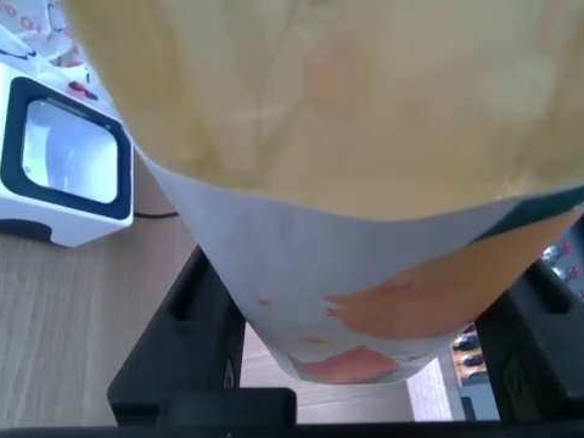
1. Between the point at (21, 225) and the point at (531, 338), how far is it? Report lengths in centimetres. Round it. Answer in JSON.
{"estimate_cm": 30}
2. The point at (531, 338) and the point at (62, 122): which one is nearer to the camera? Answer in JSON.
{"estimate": "point at (531, 338)"}
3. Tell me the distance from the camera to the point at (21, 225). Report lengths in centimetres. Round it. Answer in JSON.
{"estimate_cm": 28}
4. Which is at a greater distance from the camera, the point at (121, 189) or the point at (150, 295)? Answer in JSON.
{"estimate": "point at (150, 295)"}
